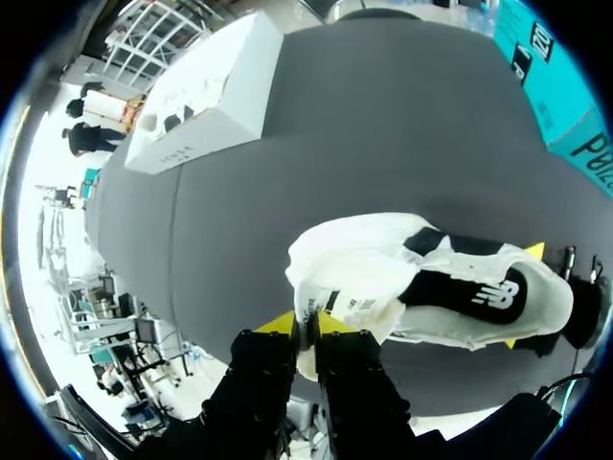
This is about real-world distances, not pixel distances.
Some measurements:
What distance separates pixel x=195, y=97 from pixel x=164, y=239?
Approximately 0.308 meters

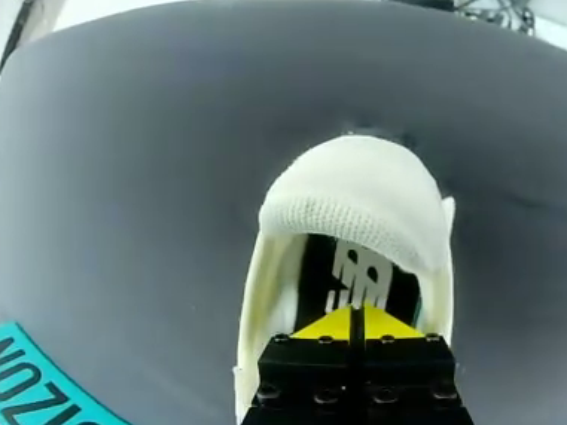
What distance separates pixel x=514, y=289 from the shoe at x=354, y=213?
Approximately 0.147 meters

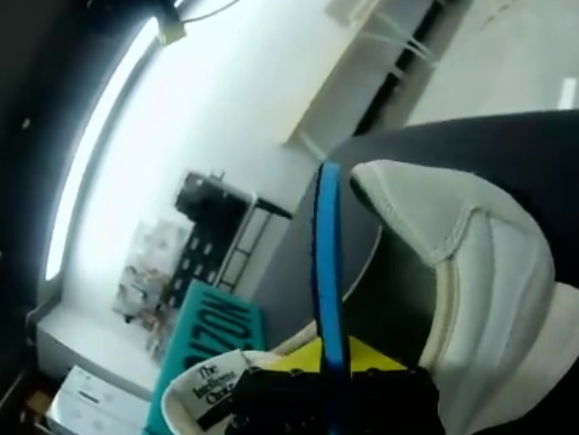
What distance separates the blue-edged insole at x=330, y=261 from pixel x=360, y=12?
Approximately 3.530 meters

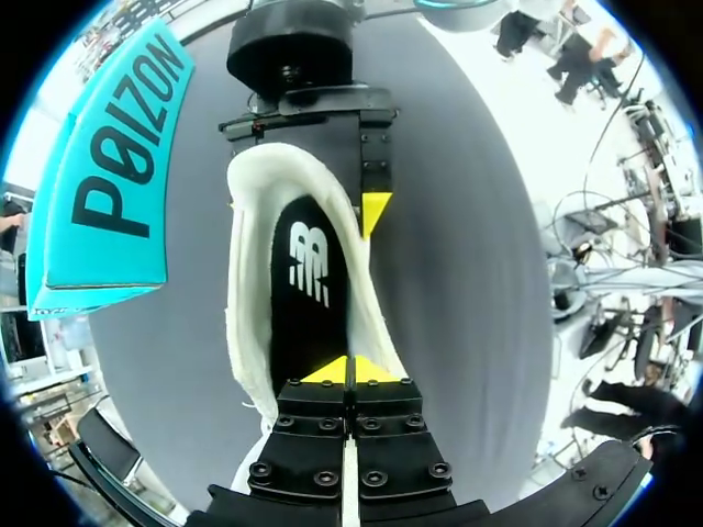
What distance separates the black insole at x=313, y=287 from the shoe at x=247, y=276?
Approximately 0.055 meters

